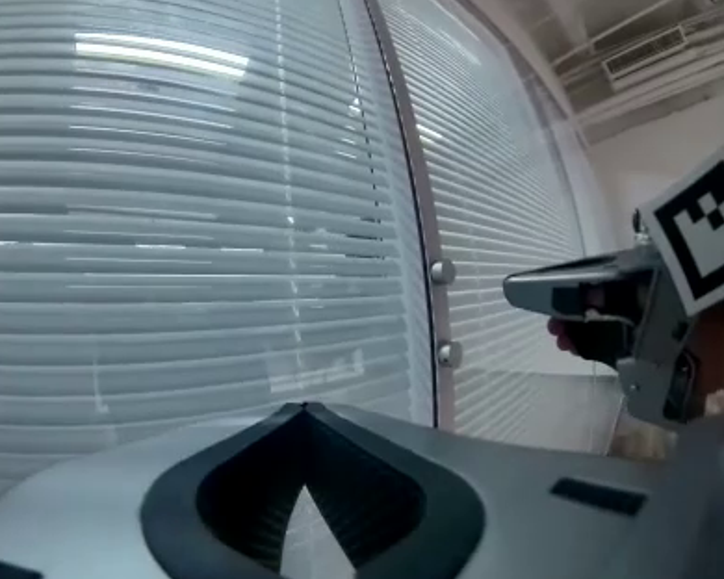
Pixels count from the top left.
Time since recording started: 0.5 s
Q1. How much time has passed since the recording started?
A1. 0.5 seconds have passed since the recording started.

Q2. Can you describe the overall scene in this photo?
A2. A gripper's dark jaws are at the bottom of the view, facing glass panels with pale horizontal blinds behind them. On the right, a hand holds another gripper-like device that carries a black-and-white square marker. A white wall and a ceiling with a vent can be seen at the upper right.

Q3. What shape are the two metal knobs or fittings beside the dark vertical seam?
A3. Round

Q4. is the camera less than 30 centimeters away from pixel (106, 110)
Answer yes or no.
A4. yes

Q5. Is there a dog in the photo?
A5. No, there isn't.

